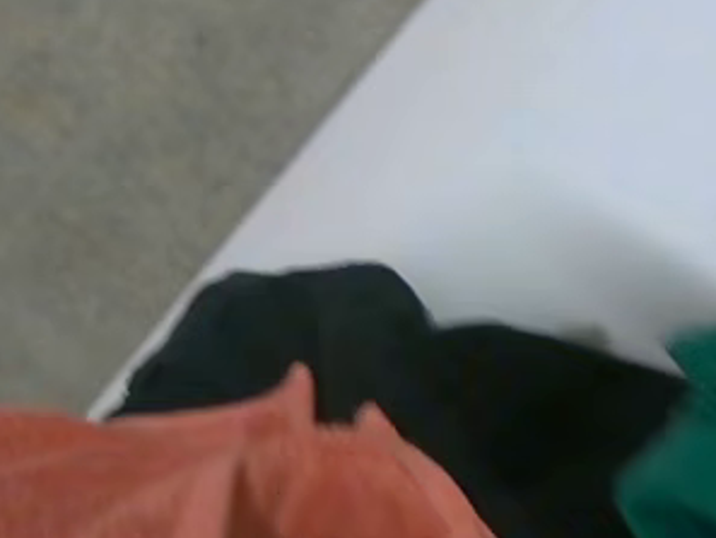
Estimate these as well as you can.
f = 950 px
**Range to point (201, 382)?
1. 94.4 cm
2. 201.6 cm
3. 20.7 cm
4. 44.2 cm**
4.

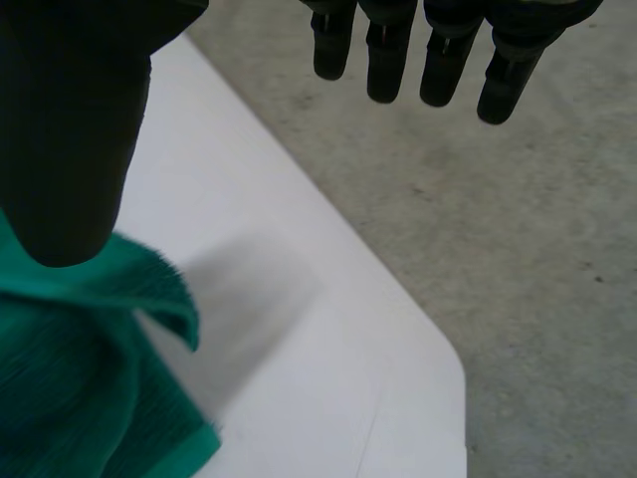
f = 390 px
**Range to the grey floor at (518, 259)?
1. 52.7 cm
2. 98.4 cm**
1.

